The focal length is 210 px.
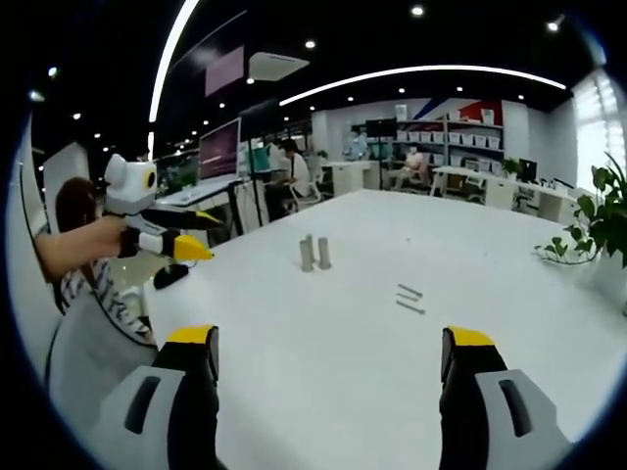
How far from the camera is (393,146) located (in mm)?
4824

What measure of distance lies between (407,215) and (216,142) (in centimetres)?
83.3

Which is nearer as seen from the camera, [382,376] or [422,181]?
[382,376]

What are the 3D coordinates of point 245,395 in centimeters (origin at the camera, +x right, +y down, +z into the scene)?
(-9.2, 18.3, 17.9)

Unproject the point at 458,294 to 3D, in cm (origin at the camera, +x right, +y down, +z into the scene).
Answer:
(23.8, 9.8, 30.5)

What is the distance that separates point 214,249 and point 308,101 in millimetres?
6220

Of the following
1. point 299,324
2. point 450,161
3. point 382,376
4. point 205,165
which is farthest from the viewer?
point 450,161

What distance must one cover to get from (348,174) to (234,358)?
3513 millimetres

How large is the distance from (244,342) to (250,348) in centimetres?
1.6

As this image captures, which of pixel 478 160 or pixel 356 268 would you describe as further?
pixel 478 160

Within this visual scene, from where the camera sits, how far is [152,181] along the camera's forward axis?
20.5 cm

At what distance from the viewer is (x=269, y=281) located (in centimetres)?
40.8

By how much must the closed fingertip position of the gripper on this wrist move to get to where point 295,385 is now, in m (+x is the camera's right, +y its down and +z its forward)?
(-0.037, 0.108, 0.071)

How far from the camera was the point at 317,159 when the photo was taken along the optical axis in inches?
95.66

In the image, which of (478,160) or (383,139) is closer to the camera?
(478,160)

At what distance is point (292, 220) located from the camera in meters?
0.755

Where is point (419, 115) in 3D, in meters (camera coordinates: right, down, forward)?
(2.481, -3.218, 4.286)

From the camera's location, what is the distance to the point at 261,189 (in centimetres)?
217.8

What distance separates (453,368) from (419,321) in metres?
0.236

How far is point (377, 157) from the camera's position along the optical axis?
149.32 inches

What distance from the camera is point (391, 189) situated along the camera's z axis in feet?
13.276

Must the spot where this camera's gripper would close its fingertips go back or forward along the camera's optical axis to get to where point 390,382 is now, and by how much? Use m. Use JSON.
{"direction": "forward", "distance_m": 0.062}

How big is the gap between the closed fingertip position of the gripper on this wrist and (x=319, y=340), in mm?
158

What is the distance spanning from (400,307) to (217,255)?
487mm

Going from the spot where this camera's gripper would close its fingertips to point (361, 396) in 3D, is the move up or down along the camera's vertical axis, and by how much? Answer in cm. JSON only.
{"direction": "down", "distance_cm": 11.0}

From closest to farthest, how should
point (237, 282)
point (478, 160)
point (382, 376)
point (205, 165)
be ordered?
1. point (382, 376)
2. point (237, 282)
3. point (205, 165)
4. point (478, 160)

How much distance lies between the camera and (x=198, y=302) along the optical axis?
345 millimetres
